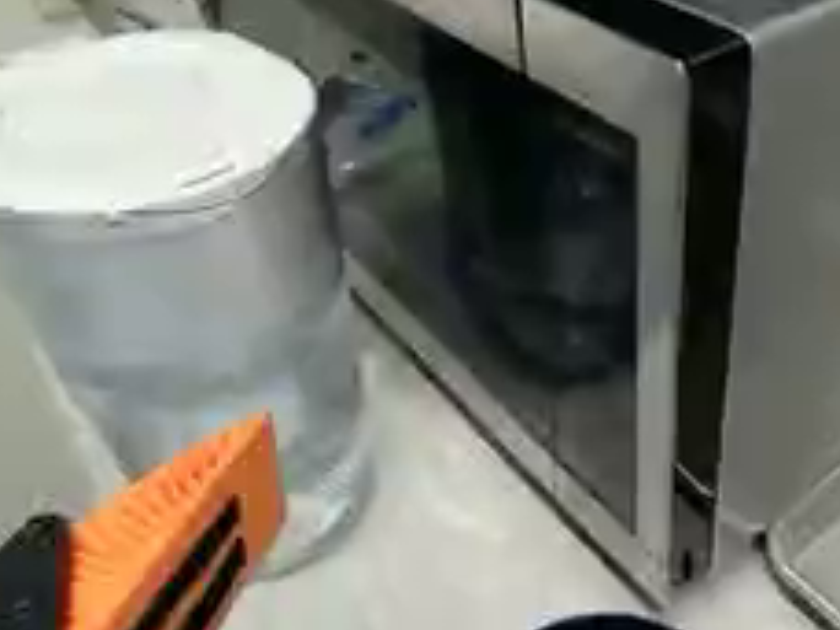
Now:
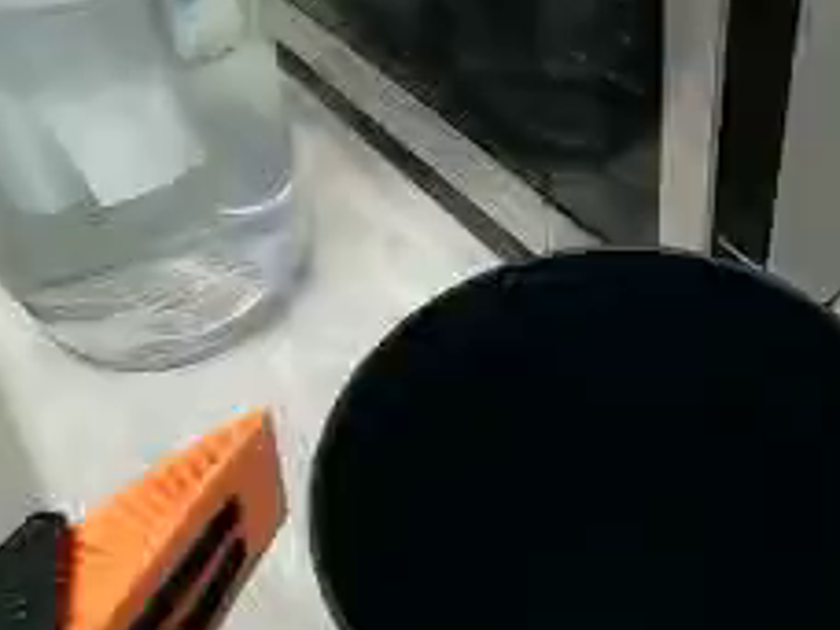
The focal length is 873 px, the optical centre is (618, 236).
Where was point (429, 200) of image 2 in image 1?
[461, 419]
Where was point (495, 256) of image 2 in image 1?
[509, 472]
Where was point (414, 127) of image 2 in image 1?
[448, 360]
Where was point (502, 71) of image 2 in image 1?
[525, 366]
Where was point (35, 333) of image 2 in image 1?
hidden
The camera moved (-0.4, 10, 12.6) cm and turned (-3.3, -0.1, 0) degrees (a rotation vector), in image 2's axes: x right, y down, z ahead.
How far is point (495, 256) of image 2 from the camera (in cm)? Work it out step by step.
Match in image 1: (509, 472)
Lens distortion: small
With the camera's turn undone = (509, 472) rotated by (3.3, 0.1, 0) degrees = (512, 419)
Parallax in y = 419 - 256 = 163 px
Pixels from centre = 419 - 236 = 183 px
Depth = (focal length * move down - pixels from centre * move ahead) / parallax = (873 * 10 - 183 * 12.6) / 163 = (8730 - 2305.8) / 163 = 6424.2 / 163 = 39.4 cm
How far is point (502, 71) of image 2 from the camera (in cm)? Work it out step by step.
Match in image 1: (525, 366)
Lens distortion: small
With the camera's turn undone = (525, 366) rotated by (3.3, 0.1, 0) degrees = (527, 315)
Parallax in y = 315 - 71 = 244 px
Pixels from centre = 315 - 236 = 79 px
Depth = (focal length * move down - pixels from centre * move ahead) / parallax = (873 * 10 - 79 * 12.6) / 244 = (8730 - 995.4) / 244 = 7734.6 / 244 = 31.7 cm
